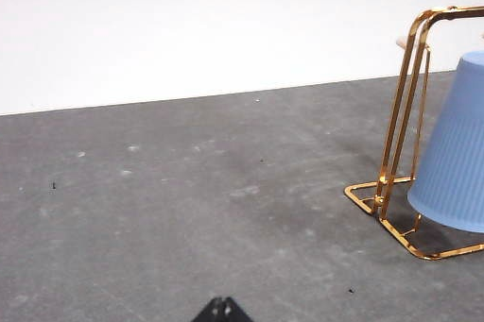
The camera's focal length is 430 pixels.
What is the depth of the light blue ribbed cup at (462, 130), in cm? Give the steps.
Actual span ≈ 11.3 cm
Edges: (462, 57), (462, 228)
Span in the image = 228 - 57 = 171 px
Distance from the camera = focal length * actual span / span in the image = 430 * 11.3 / 171 = 28.4 cm
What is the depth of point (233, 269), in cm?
33.1
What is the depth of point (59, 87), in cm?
65.9
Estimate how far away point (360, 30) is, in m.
0.749
